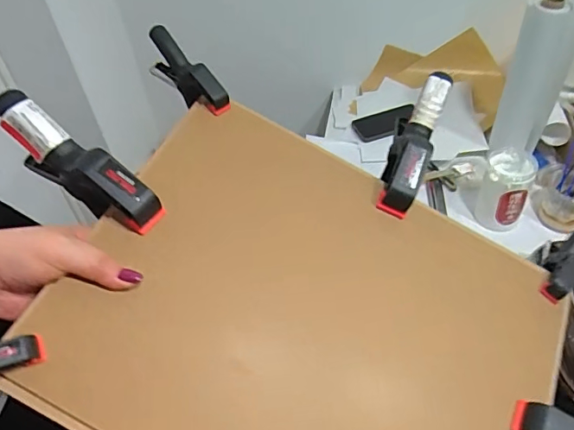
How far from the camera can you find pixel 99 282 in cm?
38.5

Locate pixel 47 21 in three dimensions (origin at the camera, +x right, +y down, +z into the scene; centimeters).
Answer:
(-52.5, -42.5, 107.2)

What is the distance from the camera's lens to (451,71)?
3.749 feet

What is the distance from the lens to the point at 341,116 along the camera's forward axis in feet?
4.020

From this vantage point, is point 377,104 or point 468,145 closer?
point 468,145

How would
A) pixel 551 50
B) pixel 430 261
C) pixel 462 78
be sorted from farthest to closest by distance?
1. pixel 462 78
2. pixel 551 50
3. pixel 430 261

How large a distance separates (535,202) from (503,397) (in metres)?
0.658

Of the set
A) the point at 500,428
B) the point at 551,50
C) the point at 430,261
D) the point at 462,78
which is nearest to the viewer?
the point at 500,428

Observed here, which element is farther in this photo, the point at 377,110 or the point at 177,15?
the point at 377,110

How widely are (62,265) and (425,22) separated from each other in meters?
0.950

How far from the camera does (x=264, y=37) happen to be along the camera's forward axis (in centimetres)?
101.2

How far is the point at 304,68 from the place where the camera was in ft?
3.710

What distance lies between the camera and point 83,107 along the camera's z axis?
49.87 inches

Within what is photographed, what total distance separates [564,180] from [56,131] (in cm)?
84.1

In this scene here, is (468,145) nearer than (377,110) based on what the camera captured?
Yes

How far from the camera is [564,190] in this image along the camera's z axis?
2.935 feet

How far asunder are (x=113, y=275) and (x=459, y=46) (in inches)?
40.16

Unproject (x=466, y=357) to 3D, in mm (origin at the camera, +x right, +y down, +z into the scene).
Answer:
(164, 130, 452)

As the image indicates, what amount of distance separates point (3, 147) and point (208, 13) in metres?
0.658

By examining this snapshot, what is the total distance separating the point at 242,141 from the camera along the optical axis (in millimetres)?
473

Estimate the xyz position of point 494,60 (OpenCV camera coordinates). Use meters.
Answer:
(0.504, -0.378, 1.180)

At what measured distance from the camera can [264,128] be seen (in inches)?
18.66

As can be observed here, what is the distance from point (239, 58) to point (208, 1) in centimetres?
24.9
